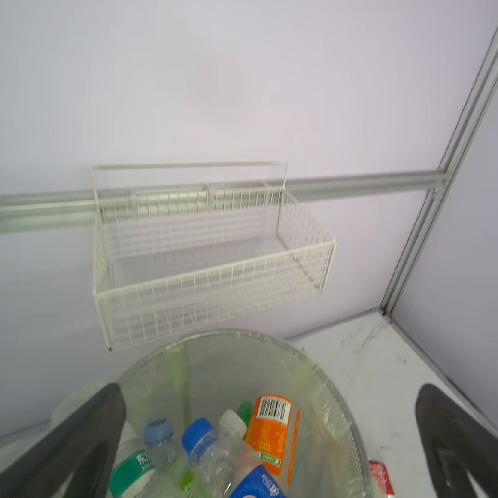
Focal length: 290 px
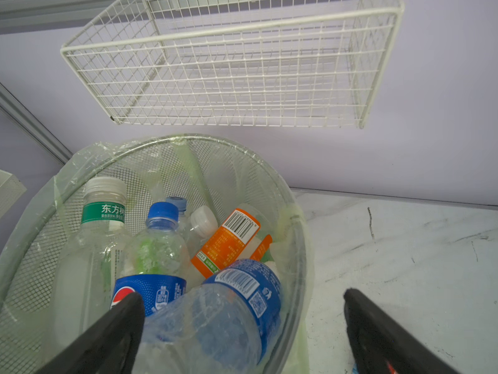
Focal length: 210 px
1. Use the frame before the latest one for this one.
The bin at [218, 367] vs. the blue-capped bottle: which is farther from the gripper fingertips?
the bin
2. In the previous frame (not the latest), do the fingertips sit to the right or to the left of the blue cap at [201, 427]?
right
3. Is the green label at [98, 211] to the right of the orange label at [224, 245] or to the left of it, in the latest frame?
left
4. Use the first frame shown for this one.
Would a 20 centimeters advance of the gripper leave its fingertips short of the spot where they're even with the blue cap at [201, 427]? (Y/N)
N
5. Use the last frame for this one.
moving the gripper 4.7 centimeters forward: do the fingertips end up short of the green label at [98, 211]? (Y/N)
Y
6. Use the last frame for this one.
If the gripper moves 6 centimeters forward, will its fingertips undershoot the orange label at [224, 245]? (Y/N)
Y
